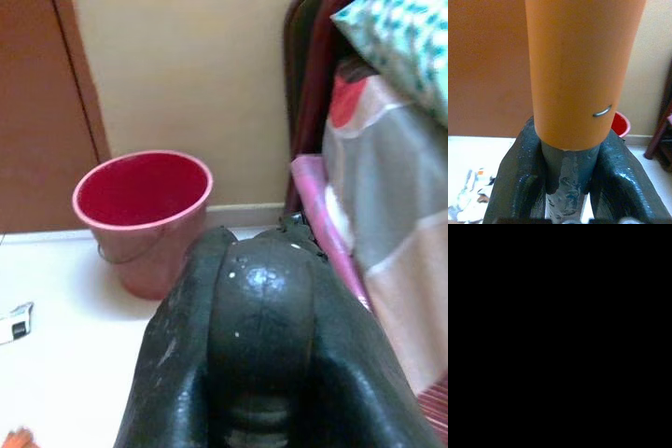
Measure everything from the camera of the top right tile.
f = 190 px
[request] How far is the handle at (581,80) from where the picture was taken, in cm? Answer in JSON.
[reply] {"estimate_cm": 5.8}
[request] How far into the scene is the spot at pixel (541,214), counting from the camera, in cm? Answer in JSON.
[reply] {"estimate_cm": 6.6}
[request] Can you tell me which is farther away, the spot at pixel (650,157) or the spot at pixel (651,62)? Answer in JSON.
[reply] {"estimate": "spot at pixel (650,157)"}
